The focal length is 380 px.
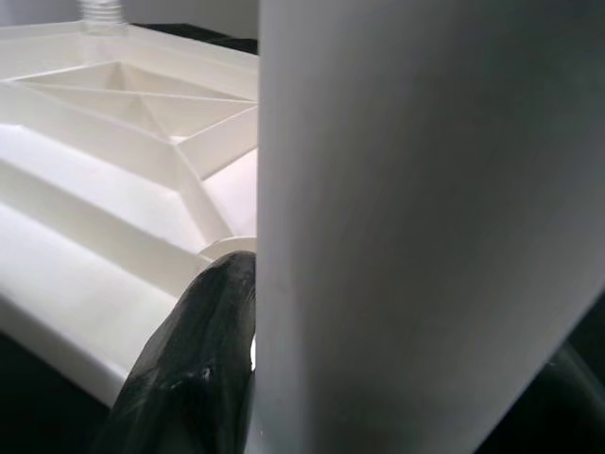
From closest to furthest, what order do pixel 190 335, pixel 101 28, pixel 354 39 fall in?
pixel 354 39, pixel 190 335, pixel 101 28

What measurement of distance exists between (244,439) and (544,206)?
5.9 centimetres

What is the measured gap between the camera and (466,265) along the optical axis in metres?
0.054

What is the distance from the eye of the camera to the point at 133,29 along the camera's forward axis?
386 millimetres

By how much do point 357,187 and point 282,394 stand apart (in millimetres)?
37

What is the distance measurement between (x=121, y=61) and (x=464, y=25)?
350 mm

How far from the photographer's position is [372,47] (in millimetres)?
42

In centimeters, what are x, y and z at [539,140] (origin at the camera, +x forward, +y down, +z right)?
(4.7, -1.0, 2.9)

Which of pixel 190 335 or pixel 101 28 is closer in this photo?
pixel 190 335

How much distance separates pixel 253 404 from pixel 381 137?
1.96 inches

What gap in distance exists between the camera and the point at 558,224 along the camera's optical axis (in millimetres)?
53

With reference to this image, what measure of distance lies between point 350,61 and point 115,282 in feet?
0.497

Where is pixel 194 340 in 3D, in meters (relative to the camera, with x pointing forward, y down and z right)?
(0.061, 0.019, -0.017)

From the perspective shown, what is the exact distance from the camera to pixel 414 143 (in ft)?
0.152

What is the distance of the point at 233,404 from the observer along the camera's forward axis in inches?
2.40

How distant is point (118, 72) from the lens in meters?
0.304

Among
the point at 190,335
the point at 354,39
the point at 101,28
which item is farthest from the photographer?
the point at 101,28

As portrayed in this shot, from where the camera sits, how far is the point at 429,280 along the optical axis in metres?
0.054

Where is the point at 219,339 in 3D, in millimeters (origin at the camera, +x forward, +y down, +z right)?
(62, 19, -13)

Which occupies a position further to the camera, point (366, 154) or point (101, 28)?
point (101, 28)

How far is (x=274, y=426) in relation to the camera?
0.065 m

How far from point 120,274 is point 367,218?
0.476 feet
